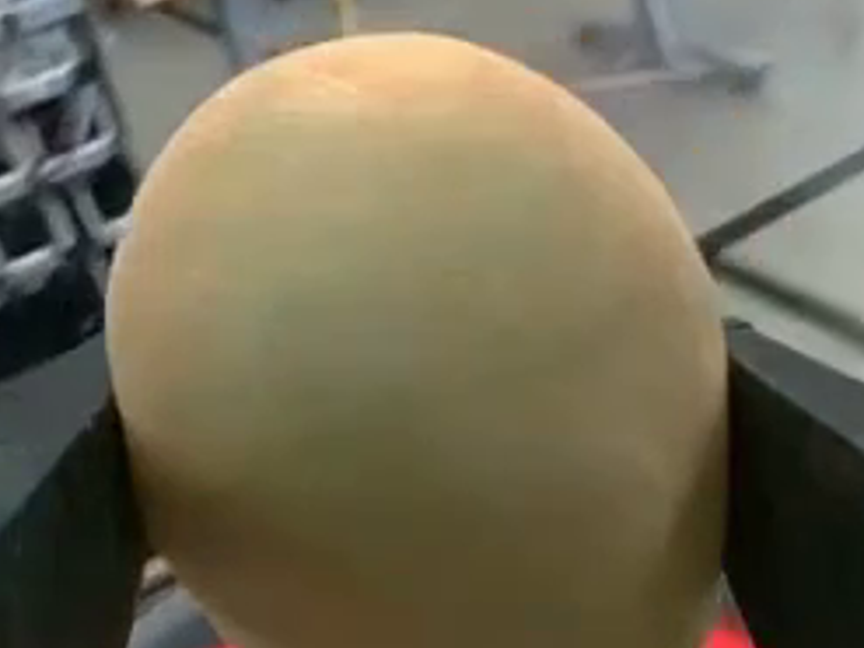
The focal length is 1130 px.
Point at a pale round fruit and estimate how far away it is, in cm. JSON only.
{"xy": [414, 324], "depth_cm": 8.1}
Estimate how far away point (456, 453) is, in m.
0.08
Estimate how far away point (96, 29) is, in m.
2.22
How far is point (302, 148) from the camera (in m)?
0.08
